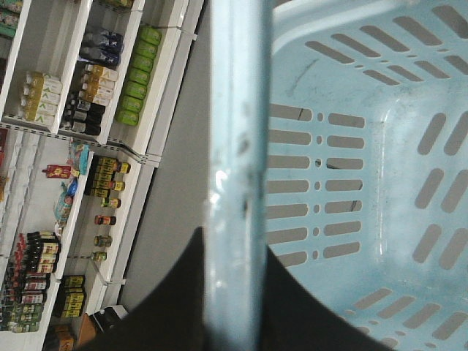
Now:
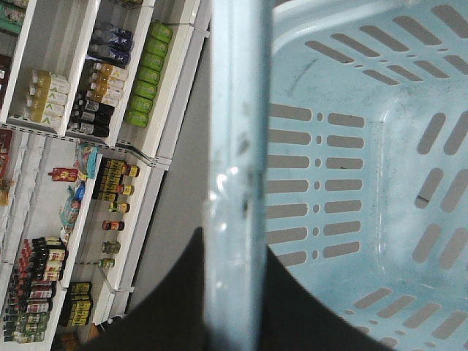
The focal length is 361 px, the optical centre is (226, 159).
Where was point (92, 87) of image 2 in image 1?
[84, 87]
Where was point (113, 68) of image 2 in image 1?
[104, 69]
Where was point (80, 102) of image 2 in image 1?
[73, 102]
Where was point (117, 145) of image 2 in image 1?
[108, 143]
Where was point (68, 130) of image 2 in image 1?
[61, 129]
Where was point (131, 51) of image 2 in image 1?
[122, 53]
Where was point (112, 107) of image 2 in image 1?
[104, 107]
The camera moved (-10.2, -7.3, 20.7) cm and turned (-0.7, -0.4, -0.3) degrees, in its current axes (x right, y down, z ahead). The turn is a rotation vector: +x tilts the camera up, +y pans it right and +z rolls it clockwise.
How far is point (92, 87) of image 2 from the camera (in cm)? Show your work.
In image 1: (84, 87)
Lens distortion: small
With the camera's turn undone = (84, 87) rotated by (0.7, 0.4, 0.3) degrees = (87, 82)
Disparity in x = 87 − 92 = -5 px, too small to triangulate
Depth by eye ≈ 188.3 cm
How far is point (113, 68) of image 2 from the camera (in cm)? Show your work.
In image 1: (104, 69)
Lens distortion: small
With the camera's turn undone = (104, 69) rotated by (0.7, 0.4, 0.3) degrees = (107, 64)
Disparity in x = 107 − 113 = -6 px, too small to triangulate
Depth by eye ≈ 187.5 cm
